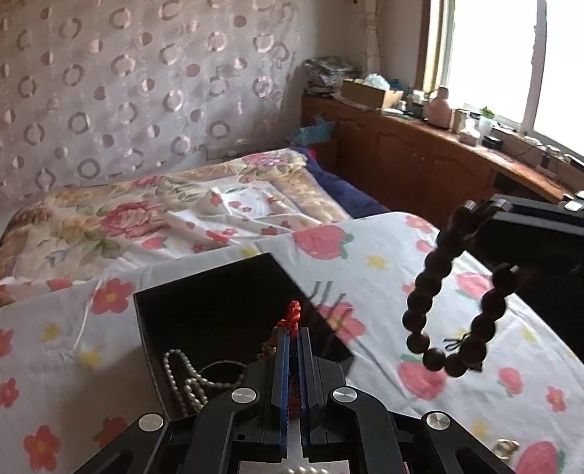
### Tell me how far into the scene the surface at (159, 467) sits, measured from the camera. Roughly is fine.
About 5 cm.

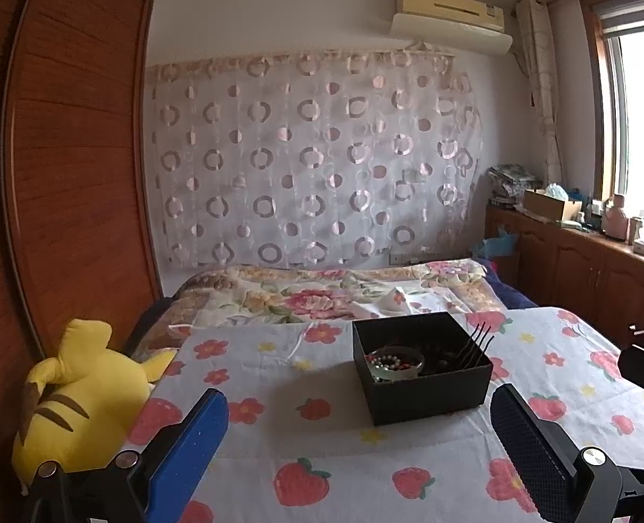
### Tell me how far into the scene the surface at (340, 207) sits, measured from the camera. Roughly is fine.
About 220 cm.

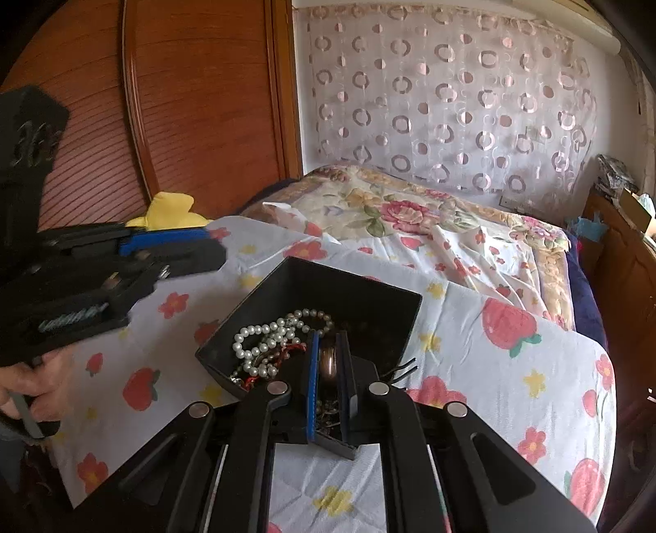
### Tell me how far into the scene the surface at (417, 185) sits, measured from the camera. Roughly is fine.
About 121 cm.

